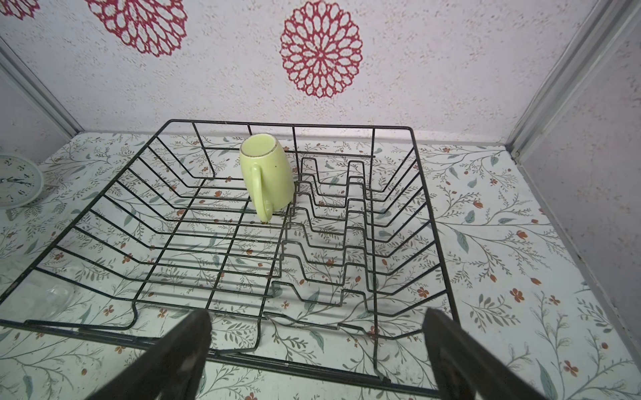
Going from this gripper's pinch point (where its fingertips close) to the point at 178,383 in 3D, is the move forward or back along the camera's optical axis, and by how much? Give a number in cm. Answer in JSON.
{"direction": "back", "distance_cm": 1.7}

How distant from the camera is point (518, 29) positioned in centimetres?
39.8

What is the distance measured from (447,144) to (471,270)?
30.2cm

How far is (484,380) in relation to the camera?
0.063m

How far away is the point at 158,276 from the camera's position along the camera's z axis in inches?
14.26

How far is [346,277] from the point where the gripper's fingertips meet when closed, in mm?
259

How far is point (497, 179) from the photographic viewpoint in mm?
446

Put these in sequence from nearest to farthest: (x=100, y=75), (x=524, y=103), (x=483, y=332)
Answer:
(x=483, y=332)
(x=524, y=103)
(x=100, y=75)

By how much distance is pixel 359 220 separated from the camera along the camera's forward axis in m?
0.403

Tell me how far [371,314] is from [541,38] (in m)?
0.539

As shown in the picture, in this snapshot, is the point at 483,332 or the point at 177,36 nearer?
the point at 483,332

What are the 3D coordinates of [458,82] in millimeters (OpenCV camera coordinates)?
(297, -223, 471)

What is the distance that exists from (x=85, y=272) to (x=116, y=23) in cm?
46.5

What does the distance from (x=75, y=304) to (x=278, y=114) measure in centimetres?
50.1

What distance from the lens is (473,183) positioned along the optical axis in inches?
17.44

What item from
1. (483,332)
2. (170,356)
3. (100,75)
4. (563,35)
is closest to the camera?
(170,356)

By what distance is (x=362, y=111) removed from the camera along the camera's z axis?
0.545 m

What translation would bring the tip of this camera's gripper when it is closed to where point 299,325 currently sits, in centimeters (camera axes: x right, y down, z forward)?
(-2.6, 11.4, 21.0)

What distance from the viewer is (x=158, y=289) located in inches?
13.73

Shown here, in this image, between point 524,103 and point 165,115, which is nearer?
point 524,103

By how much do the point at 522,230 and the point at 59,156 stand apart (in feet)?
3.397

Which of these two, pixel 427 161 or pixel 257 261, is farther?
pixel 427 161

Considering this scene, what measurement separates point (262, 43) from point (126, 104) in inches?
16.74

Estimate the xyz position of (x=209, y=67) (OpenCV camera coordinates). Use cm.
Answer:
(-24.8, -27.4, 51.2)

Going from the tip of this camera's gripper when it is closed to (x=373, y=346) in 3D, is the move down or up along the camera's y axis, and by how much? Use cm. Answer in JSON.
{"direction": "down", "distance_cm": 12.9}

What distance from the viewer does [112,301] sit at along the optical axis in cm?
34.2

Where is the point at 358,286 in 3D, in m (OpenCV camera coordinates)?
(0.060, 0.126, 0.333)
